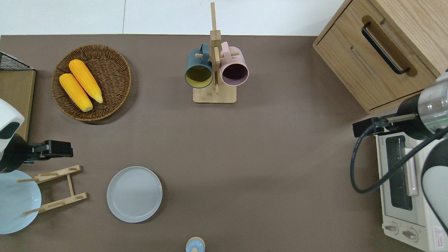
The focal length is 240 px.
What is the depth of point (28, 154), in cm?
44.5
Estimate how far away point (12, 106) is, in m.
0.385
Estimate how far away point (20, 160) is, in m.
0.428
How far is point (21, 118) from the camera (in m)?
0.385
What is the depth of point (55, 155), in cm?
49.7
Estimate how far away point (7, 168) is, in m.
0.413
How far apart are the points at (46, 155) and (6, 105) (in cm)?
14.5
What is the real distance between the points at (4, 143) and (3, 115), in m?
0.045
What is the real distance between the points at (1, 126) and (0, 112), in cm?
2.5
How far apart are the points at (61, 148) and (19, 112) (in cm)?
11.8
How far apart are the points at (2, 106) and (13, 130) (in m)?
0.039
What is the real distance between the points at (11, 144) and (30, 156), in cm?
5.7
